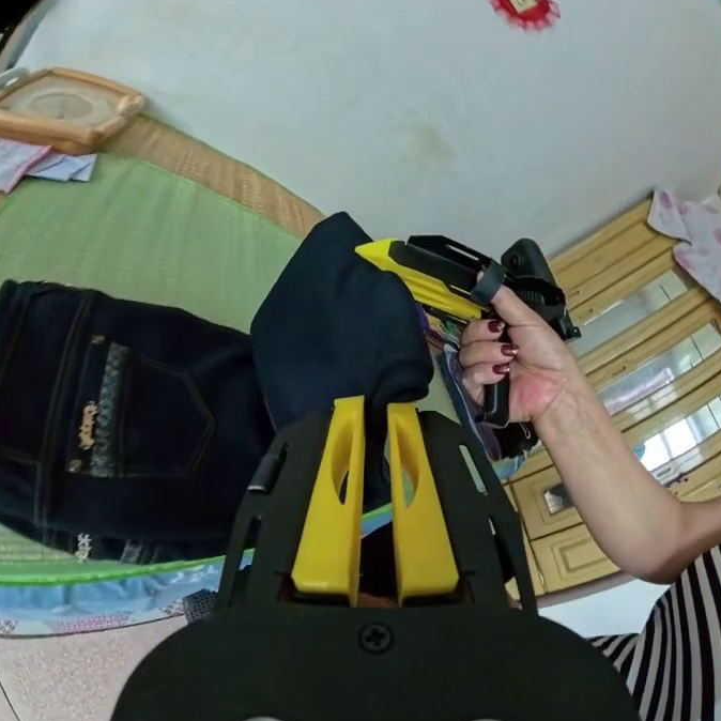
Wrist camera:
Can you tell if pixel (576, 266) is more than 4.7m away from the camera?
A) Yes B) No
B)
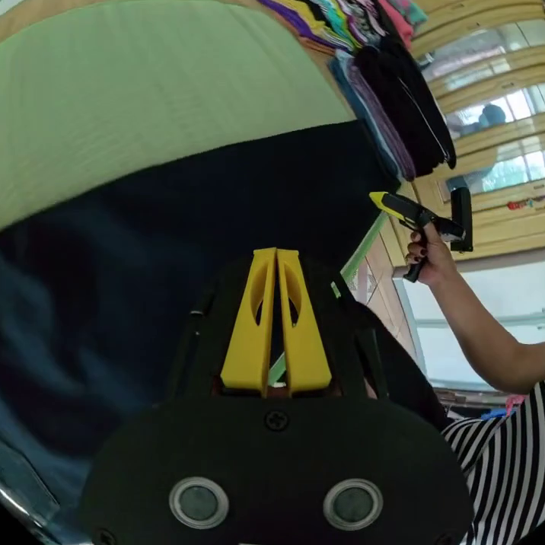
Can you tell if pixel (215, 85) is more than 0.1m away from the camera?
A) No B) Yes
B)
